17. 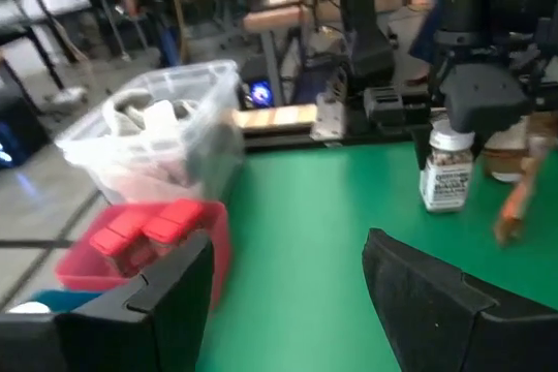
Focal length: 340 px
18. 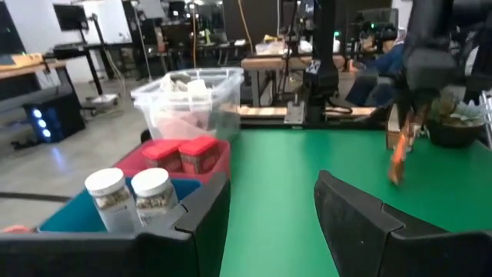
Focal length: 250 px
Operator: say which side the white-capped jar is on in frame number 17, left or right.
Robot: right
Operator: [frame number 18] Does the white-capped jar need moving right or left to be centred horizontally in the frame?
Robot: right
